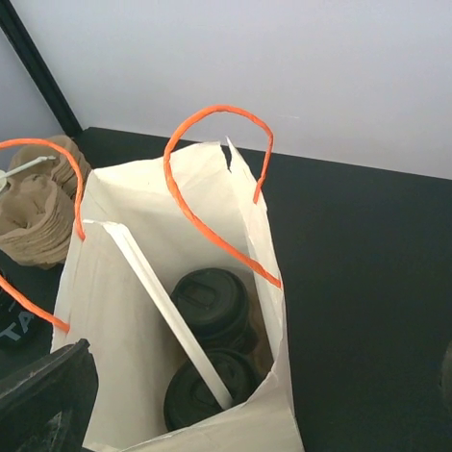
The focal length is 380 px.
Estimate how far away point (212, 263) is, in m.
0.43
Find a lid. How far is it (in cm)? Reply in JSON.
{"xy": [209, 297], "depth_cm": 39.2}
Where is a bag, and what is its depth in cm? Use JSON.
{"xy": [106, 308], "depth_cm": 27.4}
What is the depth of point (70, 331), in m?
0.23
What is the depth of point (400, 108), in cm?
56.1
